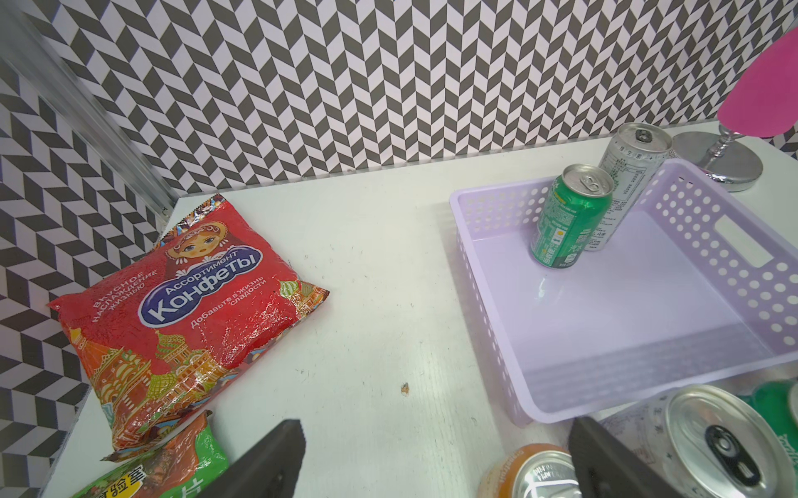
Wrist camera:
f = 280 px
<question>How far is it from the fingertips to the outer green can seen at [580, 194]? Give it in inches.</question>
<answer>Estimated at 11.3 inches.</answer>
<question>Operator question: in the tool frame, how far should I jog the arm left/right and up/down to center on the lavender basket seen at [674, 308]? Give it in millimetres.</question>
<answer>The gripper should go 310 millimetres right and 110 millimetres down.</answer>
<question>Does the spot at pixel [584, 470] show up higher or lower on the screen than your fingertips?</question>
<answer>The spot at pixel [584, 470] is lower in the photo.</answer>
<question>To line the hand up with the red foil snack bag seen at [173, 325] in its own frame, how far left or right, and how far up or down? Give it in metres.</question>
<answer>Shift 0.271 metres left and 0.100 metres down.</answer>
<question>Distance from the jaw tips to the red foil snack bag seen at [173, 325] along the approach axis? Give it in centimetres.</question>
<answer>17.9 centimetres forward.</answer>
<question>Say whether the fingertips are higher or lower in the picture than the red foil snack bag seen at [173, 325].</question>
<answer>In the picture, the fingertips appear lower than the red foil snack bag seen at [173, 325].</answer>
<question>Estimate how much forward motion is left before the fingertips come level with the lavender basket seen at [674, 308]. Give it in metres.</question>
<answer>0.226 metres in the pointing direction.</answer>
